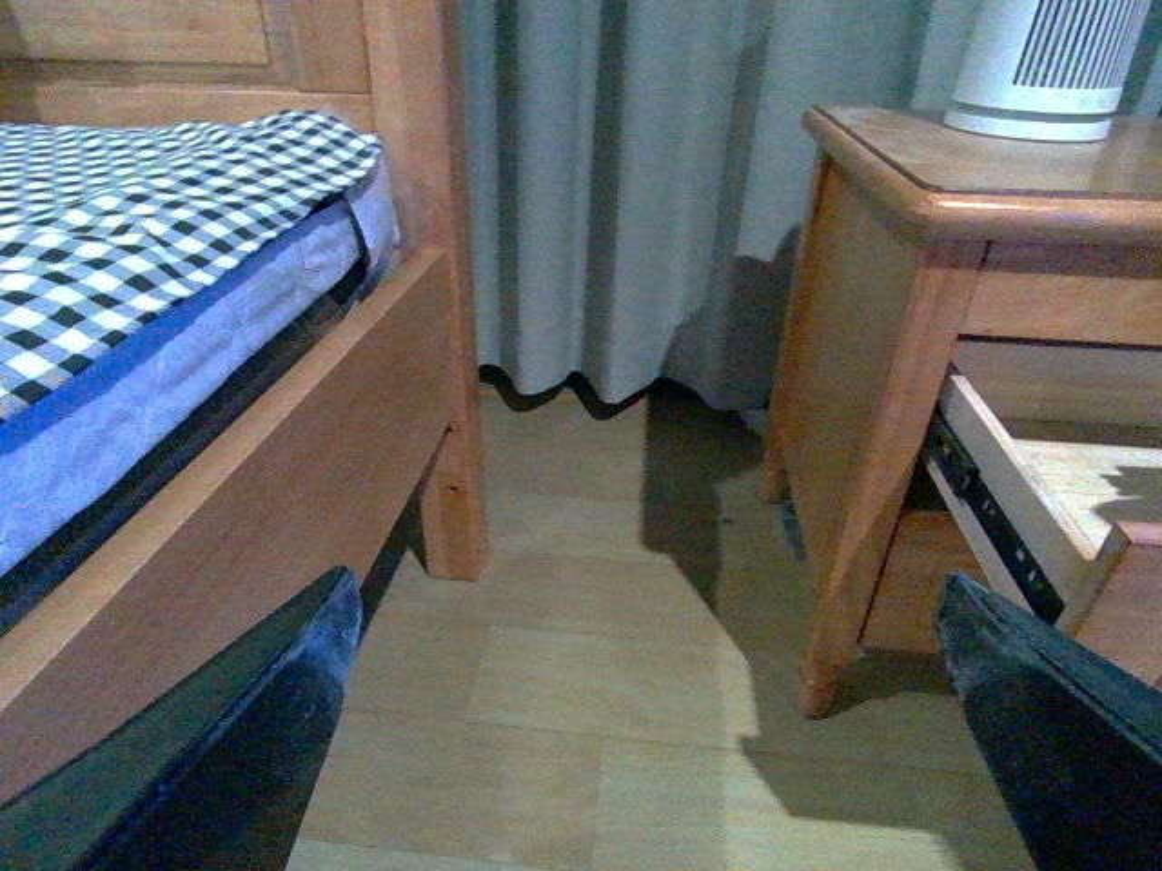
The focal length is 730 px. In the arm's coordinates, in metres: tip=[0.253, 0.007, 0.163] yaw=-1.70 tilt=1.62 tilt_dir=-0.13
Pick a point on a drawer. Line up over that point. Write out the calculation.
Drawer: at (1046, 545)
Going straight down, the gripper lands: below the image
Error right in the image: about 0.222 m
Error up in the image: about 0.204 m
Image right, in the arm's axes = (cos(yaw), sin(yaw)) = (cos(-1.70), sin(-1.70)) = (-0.129, -0.992)
Image up, in the arm's axes = (-sin(yaw), cos(yaw)) = (0.992, -0.129)
Move = error right * image right + error up * image up = 0.222 * (-0.129, -0.992) + 0.204 * (0.992, -0.129) = (0.174, -0.247) m
New position = tip + move = (0.253, 0.007) + (0.174, -0.247) = (0.427, -0.240) m
Distance to move = sqrt(0.174^2 + (-0.247)^2) = 0.302 m
Lined up already (within 0.02 m)? 0.302 >= 0.02, so no
